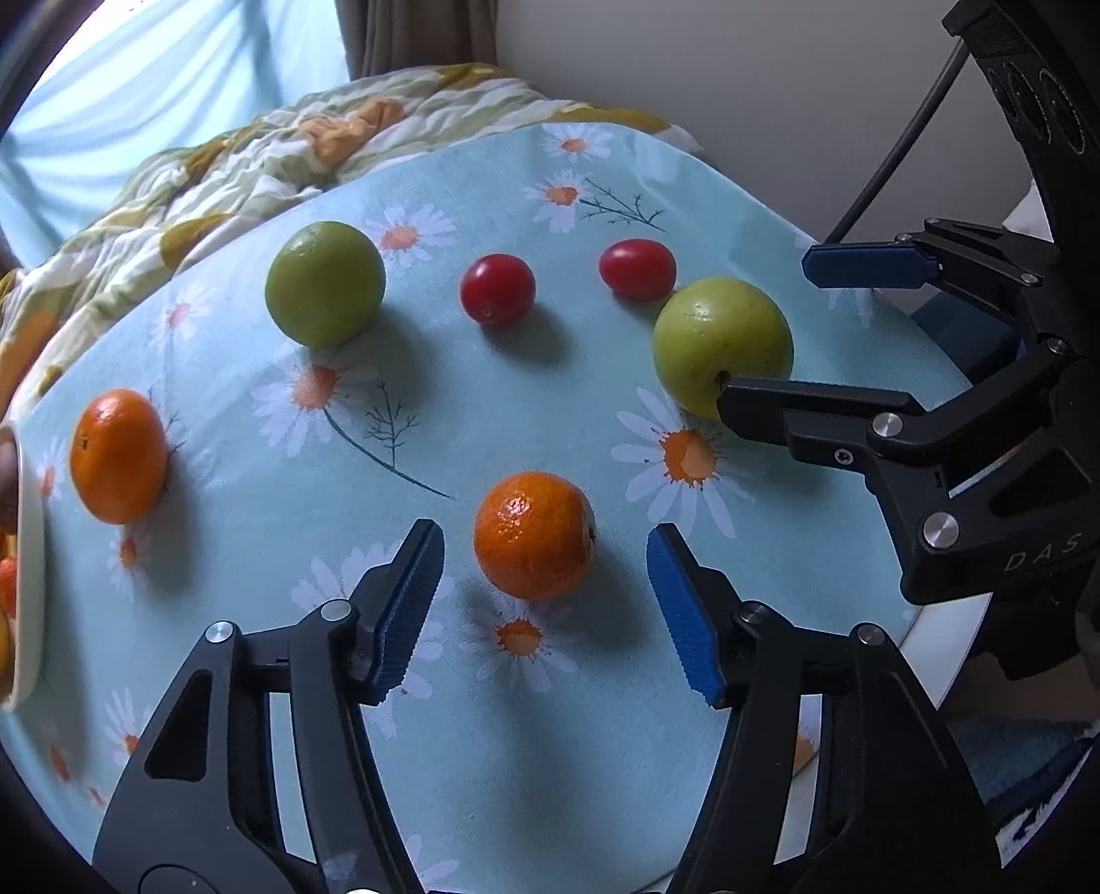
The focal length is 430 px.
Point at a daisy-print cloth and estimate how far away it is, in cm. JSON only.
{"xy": [544, 746], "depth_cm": 10.5}
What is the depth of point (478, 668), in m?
0.117
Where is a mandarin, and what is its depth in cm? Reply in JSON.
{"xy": [533, 526], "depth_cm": 10.9}
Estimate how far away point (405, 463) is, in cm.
14.8
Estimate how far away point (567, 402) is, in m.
0.164
